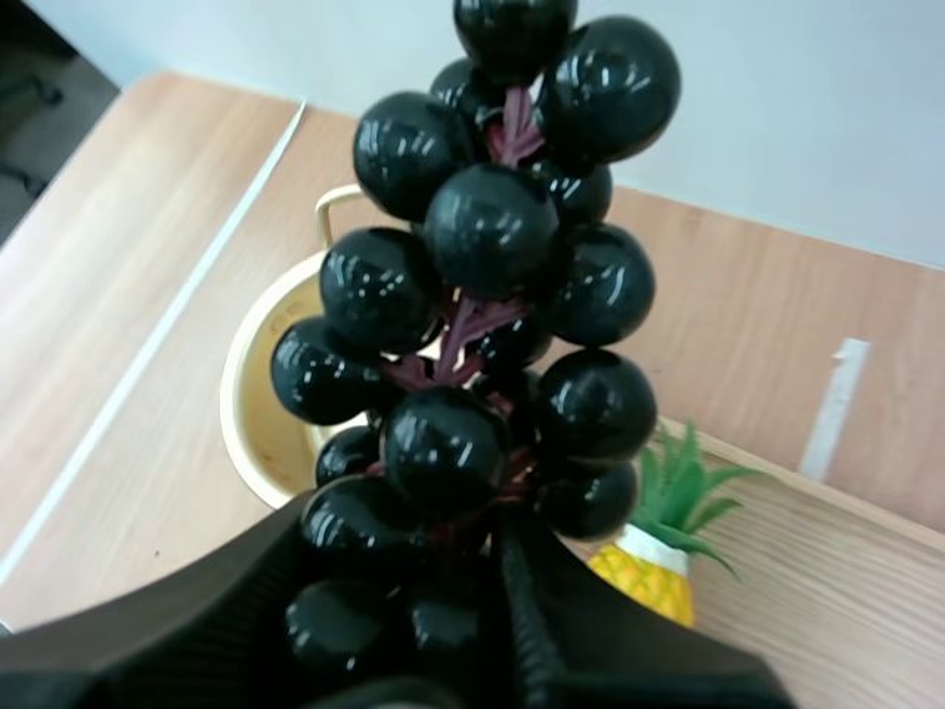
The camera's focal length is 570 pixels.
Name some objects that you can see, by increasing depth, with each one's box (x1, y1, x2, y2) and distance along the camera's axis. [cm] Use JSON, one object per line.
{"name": "yellow toy pineapple", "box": [589, 422, 755, 626], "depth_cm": 25.3}
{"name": "wooden board", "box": [0, 75, 945, 708], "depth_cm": 33.9}

